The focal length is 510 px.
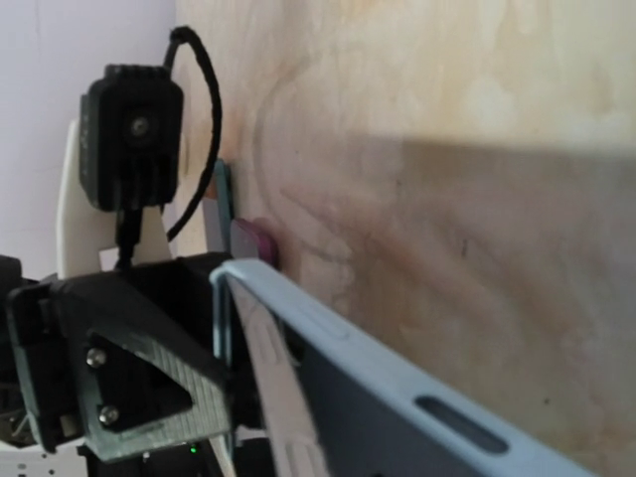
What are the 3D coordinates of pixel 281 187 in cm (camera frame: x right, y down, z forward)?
(-1.6, -2.7, 26.2)

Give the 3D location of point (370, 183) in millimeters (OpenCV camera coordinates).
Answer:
(20, -19, 177)

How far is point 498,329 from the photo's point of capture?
0.121 m

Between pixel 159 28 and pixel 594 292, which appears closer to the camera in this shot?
pixel 594 292

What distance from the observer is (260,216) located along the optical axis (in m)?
0.299

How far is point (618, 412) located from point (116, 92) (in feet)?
0.568

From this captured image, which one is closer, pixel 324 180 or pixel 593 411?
pixel 593 411

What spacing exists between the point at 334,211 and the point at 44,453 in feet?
1.390

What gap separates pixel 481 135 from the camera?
0.122 m

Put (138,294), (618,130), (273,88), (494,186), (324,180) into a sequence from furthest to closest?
1. (273,88)
2. (324,180)
3. (138,294)
4. (494,186)
5. (618,130)

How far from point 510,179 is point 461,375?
56mm

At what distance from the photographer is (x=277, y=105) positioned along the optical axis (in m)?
0.261

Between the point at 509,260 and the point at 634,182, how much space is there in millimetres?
38

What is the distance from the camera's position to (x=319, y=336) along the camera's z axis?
0.106 meters

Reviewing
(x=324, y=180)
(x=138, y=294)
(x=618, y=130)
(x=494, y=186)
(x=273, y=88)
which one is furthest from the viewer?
(x=273, y=88)

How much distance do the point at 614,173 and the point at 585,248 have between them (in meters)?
0.017

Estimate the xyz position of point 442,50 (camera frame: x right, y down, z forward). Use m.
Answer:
(0.036, -0.052, 0.132)

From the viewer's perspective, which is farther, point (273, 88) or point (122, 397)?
point (273, 88)

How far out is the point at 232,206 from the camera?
1.178 feet

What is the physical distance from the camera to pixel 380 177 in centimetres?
17.0

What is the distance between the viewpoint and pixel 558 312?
0.102 metres

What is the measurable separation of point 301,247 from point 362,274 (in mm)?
60

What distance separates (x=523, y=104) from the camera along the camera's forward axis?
108 millimetres
